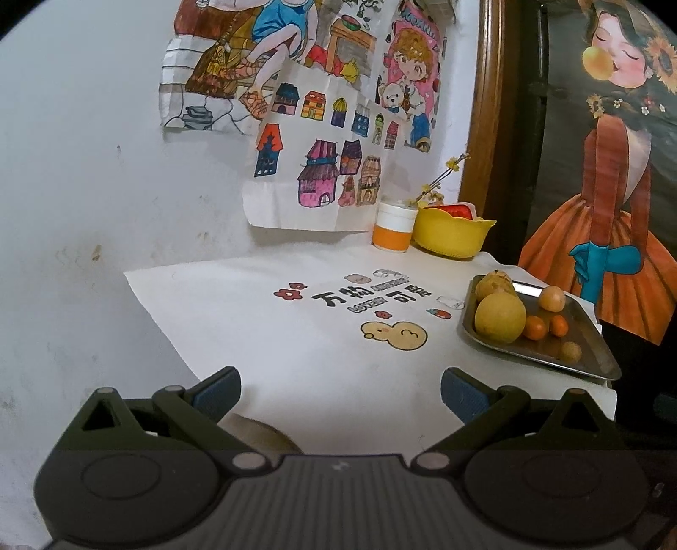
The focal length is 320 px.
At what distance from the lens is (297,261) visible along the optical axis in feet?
1.530

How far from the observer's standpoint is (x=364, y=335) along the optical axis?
0.289 meters

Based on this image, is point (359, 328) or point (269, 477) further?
point (359, 328)

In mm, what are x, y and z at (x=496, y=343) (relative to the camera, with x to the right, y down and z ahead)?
(156, 49, 283)

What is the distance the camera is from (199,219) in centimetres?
37.1

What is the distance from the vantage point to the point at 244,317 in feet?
0.920

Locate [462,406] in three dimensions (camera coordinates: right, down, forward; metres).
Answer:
(0.050, 0.047, 0.117)

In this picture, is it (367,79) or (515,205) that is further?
(515,205)

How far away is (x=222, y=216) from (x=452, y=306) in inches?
13.06

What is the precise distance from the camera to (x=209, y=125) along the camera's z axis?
32.9 cm

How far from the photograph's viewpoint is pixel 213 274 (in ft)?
1.170

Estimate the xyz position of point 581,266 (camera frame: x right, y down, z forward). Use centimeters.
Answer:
(74.0, -8.4, 75.2)

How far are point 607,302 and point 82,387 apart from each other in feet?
4.081

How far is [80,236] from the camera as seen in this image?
0.847 feet

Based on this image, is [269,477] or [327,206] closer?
[269,477]

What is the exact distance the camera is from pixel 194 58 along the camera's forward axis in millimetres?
267

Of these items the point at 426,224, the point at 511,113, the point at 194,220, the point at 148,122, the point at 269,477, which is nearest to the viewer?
the point at 269,477

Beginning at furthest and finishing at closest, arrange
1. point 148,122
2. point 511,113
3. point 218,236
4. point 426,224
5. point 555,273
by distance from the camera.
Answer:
point 555,273
point 511,113
point 426,224
point 218,236
point 148,122

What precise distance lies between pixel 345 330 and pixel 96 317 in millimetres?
306

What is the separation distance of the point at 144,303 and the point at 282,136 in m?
0.301

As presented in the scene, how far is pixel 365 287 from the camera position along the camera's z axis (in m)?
0.411

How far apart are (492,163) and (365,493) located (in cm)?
85.2

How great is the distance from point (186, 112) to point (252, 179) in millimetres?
138
